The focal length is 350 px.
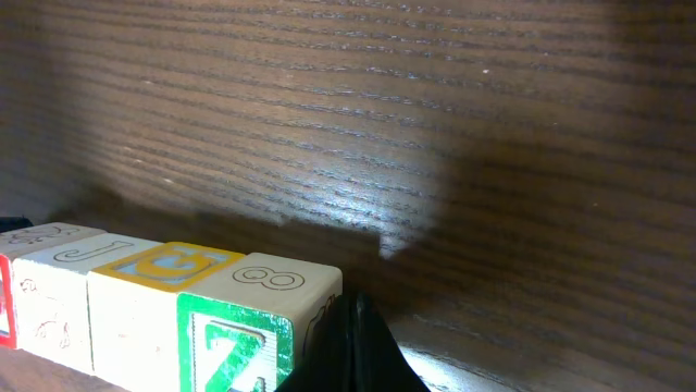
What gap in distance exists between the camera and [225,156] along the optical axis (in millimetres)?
106

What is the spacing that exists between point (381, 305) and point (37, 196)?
0.14m

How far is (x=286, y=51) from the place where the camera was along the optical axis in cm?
9.5

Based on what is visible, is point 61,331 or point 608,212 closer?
point 608,212

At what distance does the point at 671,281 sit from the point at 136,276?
0.12 metres

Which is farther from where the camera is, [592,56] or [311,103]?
[311,103]

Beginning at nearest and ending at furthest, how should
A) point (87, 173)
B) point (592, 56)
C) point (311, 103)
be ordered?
point (592, 56) → point (311, 103) → point (87, 173)

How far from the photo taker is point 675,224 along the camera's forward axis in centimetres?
7.2

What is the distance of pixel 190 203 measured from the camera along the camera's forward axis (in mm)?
112

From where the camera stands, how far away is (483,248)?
3.34 inches

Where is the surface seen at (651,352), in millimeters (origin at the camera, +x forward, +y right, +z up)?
(76, 67, -34)

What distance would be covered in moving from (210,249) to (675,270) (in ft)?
0.38

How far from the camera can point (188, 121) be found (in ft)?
0.36

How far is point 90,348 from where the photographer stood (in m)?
0.09

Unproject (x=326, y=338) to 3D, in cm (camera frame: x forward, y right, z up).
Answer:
(6.9, -0.4, -2.8)

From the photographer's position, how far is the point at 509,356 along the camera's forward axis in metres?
0.09

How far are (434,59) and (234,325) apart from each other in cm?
7.6

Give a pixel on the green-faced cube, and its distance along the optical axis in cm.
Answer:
(234, 338), 7.9 cm
